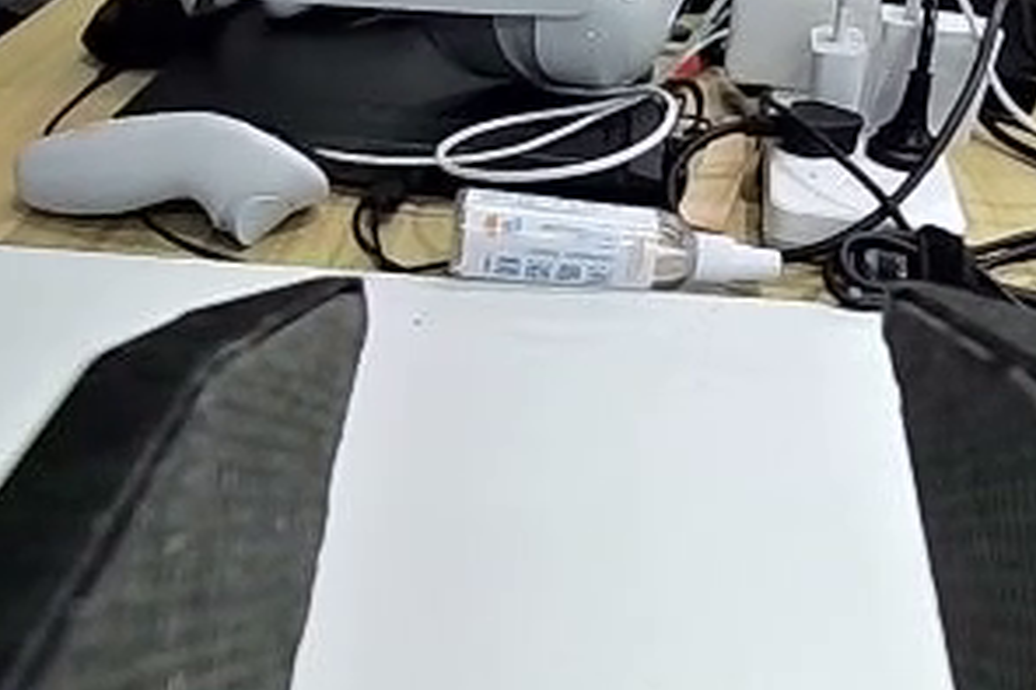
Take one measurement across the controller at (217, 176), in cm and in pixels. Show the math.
Physical size ≈ 12.7 cm
Edge pixels: (34, 147), (327, 194)
Size in pixels = √((327 − 34)² + (194 − 147)²) = 297 px
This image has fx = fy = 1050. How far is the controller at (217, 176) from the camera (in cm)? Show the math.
Distance = focal length × physical size / size in pixels = 1050 × 12.7 / 297 = 44.9 cm
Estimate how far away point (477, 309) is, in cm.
43.0
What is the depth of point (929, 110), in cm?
52.5
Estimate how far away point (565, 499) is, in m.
0.35
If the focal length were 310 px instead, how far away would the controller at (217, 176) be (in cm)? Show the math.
Distance = focal length × physical size / size in pixels = 310 × 12.7 / 297 = 13.3 cm
